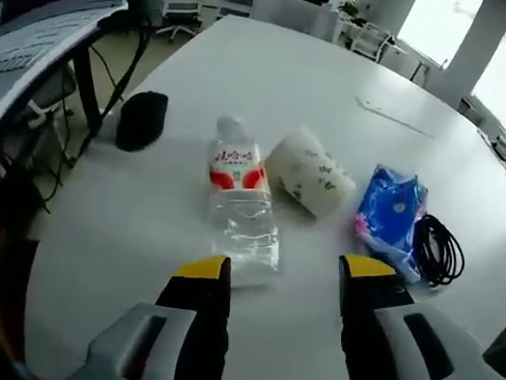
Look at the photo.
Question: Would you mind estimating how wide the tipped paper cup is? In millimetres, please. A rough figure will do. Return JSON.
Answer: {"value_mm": 54}

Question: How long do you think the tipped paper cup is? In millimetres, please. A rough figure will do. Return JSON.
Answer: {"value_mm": 83}

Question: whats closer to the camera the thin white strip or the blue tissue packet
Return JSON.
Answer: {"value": "blue tissue packet"}

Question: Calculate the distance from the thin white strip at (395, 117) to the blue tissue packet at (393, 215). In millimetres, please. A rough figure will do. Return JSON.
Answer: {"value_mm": 374}

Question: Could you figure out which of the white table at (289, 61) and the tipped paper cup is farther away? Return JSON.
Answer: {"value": "white table"}

